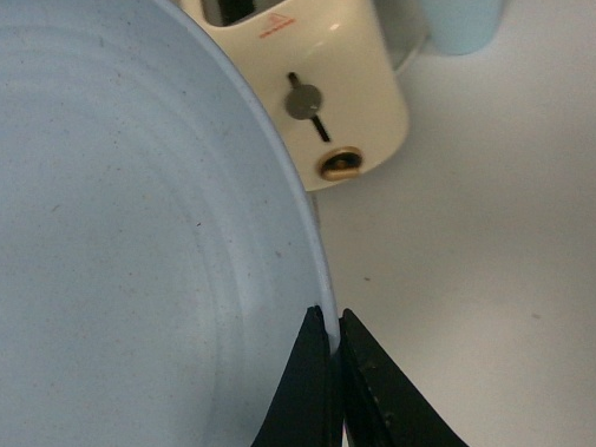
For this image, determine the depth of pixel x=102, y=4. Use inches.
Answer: 4.5in
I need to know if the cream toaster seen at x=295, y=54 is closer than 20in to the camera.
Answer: yes
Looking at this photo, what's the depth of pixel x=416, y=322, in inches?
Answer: 13.2in
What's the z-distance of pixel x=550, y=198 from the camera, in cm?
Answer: 34.6cm
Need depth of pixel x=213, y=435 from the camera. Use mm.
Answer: 119mm
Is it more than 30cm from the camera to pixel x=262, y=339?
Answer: no
